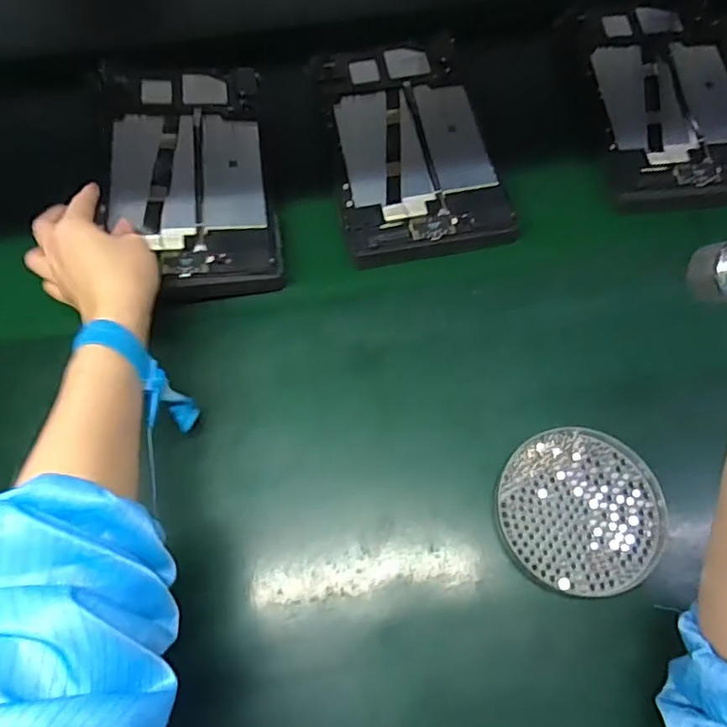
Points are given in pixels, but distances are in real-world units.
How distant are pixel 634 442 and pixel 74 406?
390 mm

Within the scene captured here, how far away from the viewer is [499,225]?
19.67 inches

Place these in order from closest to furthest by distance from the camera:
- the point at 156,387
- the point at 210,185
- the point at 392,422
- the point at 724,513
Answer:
the point at 724,513
the point at 156,387
the point at 392,422
the point at 210,185

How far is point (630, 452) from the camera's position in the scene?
42.1 centimetres

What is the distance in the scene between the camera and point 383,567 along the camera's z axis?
411 millimetres

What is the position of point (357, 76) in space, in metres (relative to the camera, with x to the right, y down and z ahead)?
(-0.006, -0.288, 0.575)

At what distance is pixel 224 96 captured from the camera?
1.837 feet

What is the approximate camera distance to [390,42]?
589 millimetres

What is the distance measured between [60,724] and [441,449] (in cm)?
29.7

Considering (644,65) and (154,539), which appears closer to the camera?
(154,539)

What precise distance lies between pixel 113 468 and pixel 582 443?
323mm

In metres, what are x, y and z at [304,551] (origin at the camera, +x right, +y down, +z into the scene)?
(-0.043, 0.137, 0.416)

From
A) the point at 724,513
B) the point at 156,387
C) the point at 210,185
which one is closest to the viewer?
the point at 724,513

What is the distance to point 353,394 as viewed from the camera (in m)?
0.464

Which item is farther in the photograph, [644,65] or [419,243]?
[644,65]

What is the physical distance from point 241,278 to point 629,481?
0.343 metres

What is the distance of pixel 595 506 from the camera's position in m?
0.412

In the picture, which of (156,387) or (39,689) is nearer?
(39,689)

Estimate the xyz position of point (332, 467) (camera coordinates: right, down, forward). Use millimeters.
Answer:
(-23, 80, 440)

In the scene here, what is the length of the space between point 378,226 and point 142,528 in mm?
318

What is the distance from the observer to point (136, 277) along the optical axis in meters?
0.403

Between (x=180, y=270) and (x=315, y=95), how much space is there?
23.3 cm

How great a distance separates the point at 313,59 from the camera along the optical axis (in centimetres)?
58.3
